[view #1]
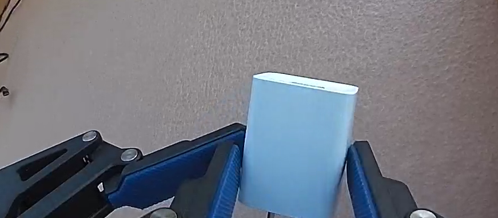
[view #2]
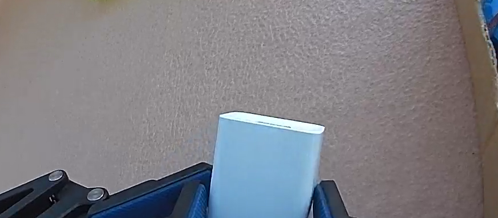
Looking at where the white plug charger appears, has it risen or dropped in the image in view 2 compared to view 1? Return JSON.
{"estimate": "dropped"}
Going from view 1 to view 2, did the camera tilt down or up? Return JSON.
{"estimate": "up"}
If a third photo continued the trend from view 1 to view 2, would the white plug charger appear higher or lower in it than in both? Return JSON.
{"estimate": "lower"}
